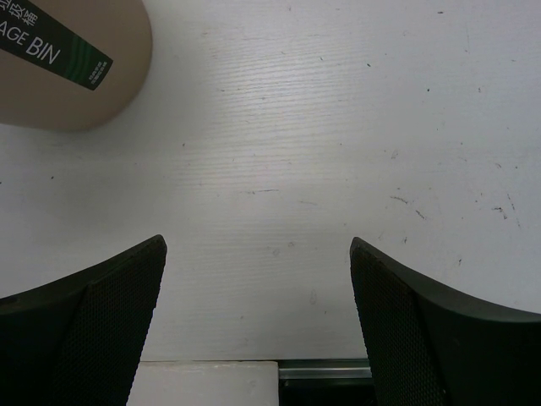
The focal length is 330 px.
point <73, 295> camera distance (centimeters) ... 8.2
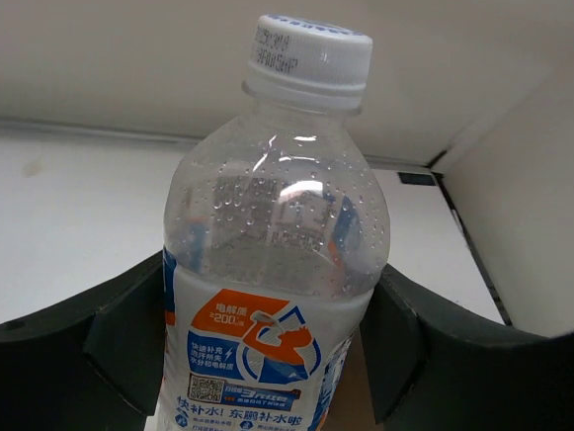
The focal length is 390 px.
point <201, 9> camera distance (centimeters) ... 52.7
